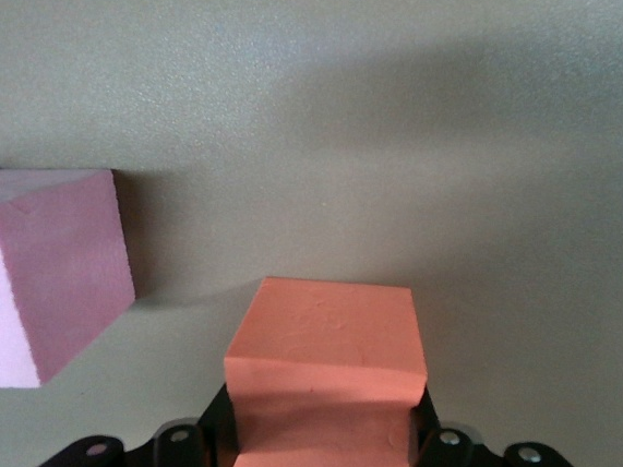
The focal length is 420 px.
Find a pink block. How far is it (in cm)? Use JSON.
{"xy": [67, 286], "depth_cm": 14.3}
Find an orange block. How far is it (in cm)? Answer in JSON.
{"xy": [325, 370], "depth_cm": 12.9}
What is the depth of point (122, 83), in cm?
15.6
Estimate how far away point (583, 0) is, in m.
0.141
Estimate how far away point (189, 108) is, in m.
0.158
